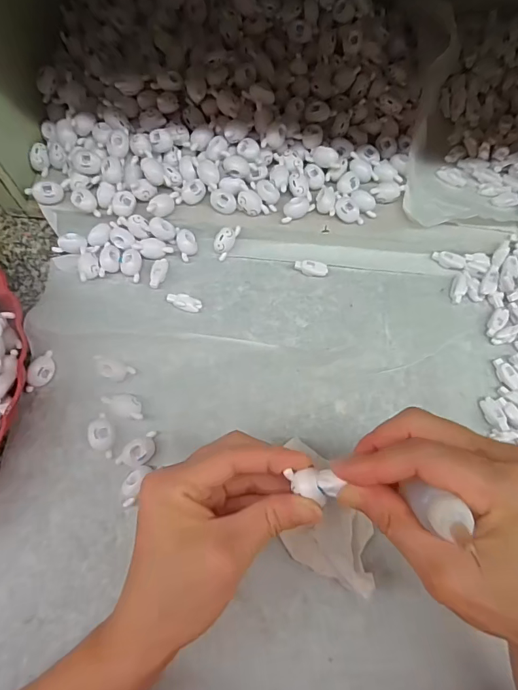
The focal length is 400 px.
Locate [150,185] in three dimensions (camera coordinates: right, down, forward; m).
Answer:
(-0.096, -0.141, 0.357)

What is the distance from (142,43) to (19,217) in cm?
20.0

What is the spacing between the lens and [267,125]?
37.1 cm

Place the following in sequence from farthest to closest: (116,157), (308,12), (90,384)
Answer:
1. (308,12)
2. (116,157)
3. (90,384)

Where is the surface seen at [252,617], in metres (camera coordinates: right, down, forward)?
(-0.004, 0.185, 0.270)

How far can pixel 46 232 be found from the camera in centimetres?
37.4

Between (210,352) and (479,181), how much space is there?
1.006ft

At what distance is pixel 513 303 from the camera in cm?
35.7

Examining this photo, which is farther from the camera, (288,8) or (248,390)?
(288,8)

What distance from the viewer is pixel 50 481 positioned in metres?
0.296

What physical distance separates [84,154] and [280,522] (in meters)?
0.331

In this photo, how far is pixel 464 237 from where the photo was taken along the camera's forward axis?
375 mm

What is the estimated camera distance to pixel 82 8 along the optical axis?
1.327 feet

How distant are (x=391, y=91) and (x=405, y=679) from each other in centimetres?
48.5

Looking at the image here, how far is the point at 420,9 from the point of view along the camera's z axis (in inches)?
16.24

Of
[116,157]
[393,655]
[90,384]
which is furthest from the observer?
[116,157]

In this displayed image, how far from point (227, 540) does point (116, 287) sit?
242mm

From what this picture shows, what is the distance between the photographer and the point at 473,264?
0.365 meters

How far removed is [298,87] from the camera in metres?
0.398

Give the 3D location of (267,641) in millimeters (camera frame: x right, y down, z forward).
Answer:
(6, 197, 265)

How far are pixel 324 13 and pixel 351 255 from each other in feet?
0.823

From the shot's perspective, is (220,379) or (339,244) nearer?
(220,379)

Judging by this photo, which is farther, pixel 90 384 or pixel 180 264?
pixel 180 264
